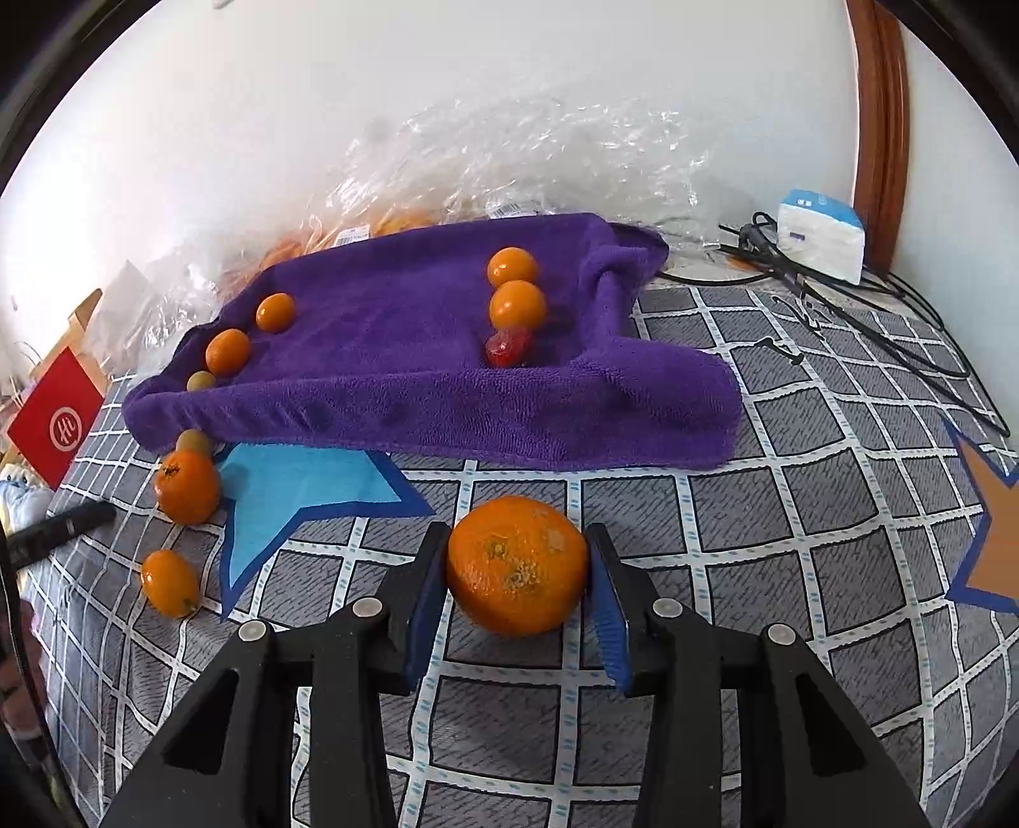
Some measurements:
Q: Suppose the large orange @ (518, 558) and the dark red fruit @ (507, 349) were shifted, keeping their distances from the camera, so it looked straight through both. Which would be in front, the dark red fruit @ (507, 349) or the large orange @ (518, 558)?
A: the large orange
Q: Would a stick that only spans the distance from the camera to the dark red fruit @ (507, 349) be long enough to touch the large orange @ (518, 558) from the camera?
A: yes
